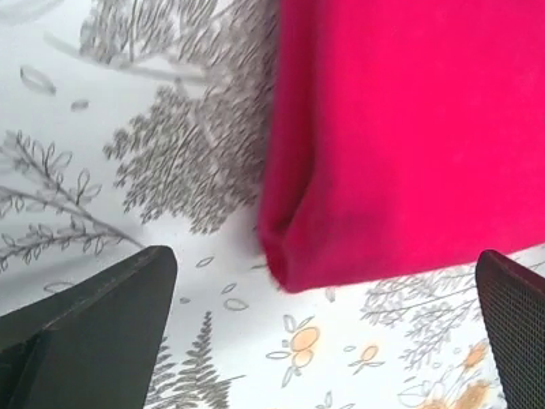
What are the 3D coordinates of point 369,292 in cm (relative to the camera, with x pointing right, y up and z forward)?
(4.2, -3.8, 22.9)

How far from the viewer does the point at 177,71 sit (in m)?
0.15

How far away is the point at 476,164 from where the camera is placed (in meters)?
0.18

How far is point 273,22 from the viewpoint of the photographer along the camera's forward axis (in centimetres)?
15.8

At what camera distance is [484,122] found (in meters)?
0.18

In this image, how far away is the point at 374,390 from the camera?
25.8 centimetres

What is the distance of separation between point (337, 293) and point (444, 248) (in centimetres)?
5.1

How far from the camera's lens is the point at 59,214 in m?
0.15

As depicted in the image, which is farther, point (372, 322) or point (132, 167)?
point (372, 322)

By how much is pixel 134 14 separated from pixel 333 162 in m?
0.06

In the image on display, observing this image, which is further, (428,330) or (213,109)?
(428,330)

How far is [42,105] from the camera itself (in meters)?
0.14

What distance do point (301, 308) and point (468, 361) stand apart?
5.46 inches

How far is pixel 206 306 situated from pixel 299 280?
40 millimetres

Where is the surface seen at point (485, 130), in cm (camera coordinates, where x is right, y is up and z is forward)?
(7.5, 2.6, 18.1)

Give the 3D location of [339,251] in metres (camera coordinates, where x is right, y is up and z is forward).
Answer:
(0.020, -0.014, 0.160)

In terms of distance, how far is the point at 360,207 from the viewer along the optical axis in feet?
0.52

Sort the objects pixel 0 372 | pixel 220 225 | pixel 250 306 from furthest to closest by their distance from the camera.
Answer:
1. pixel 250 306
2. pixel 220 225
3. pixel 0 372

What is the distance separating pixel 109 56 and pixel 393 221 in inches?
3.73

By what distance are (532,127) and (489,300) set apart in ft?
0.31

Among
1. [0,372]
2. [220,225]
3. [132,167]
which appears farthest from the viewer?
[220,225]

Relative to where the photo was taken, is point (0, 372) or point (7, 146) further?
point (7, 146)

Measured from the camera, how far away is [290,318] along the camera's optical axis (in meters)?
0.21
